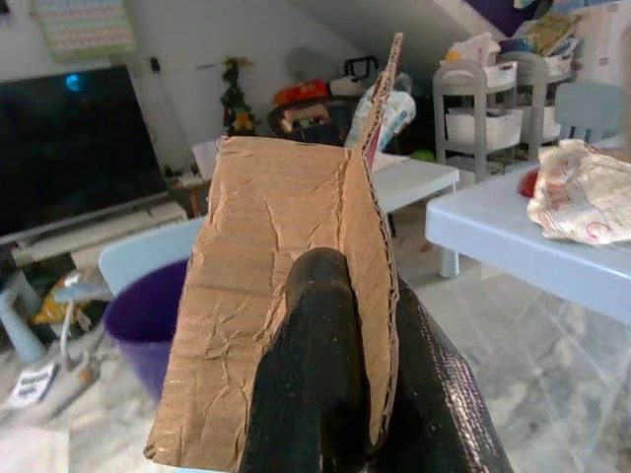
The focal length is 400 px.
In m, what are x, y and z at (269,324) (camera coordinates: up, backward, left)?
(-0.027, -0.121, 0.015)

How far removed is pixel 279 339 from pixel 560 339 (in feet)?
4.61

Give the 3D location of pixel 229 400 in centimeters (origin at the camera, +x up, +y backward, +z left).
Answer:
(-4.3, -10.4, 2.3)

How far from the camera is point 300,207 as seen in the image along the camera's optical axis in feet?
0.46

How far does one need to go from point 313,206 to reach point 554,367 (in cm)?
125.9

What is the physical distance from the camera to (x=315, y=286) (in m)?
0.07

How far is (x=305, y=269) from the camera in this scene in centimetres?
8.5

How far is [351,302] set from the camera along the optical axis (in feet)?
0.24

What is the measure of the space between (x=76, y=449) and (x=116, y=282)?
25.32 inches

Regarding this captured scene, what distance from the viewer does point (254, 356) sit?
0.11 m

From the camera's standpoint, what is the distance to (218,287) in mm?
126

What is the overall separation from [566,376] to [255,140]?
4.097 feet

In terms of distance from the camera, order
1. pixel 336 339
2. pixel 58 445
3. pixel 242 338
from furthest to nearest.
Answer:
pixel 58 445 > pixel 242 338 > pixel 336 339

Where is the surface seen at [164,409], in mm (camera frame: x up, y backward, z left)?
(-46, -105, 41)

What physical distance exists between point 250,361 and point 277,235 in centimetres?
4.4

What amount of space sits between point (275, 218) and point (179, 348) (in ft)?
0.17

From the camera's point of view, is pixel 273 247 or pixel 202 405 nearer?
pixel 202 405

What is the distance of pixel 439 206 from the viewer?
0.47m

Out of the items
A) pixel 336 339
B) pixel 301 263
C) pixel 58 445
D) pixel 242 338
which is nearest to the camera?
pixel 336 339

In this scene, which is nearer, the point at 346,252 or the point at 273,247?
the point at 346,252

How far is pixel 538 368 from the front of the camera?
1137mm

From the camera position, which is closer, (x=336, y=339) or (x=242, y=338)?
(x=336, y=339)

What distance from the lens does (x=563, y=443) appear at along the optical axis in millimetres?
937
